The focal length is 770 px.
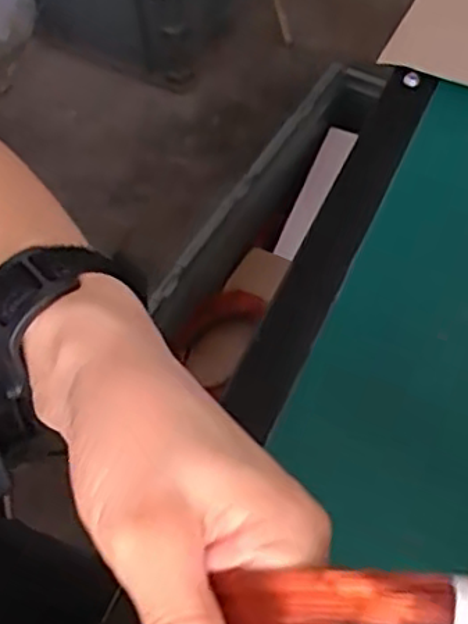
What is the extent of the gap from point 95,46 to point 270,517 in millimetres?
1626

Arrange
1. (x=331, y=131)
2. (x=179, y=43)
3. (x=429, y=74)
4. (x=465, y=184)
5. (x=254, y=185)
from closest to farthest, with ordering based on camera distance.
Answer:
(x=465, y=184)
(x=429, y=74)
(x=254, y=185)
(x=331, y=131)
(x=179, y=43)

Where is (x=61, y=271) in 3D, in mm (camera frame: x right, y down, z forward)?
(-59, -14, 265)

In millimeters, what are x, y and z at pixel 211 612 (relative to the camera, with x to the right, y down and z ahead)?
(-6, 77, 200)

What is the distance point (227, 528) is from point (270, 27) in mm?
1614

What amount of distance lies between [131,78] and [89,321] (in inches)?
60.52

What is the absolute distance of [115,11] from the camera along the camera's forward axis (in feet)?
5.003

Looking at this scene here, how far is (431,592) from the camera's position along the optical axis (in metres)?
0.198

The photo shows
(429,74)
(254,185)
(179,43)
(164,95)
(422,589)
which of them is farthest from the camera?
(164,95)

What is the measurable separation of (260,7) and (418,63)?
1313 mm

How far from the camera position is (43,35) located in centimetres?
171.7

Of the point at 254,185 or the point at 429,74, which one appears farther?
the point at 254,185

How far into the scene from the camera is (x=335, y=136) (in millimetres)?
1218

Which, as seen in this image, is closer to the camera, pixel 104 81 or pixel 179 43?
pixel 179 43

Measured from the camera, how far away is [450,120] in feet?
1.479

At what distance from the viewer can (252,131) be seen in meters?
1.612

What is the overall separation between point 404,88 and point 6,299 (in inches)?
12.05

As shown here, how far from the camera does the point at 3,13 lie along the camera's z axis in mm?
1651

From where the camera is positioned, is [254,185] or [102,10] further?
[102,10]

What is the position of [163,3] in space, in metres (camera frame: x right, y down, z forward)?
(-0.131, -0.568, 1.409)

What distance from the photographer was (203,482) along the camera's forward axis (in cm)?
20.8

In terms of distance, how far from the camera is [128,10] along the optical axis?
1.491 m

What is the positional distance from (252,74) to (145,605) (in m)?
1.532
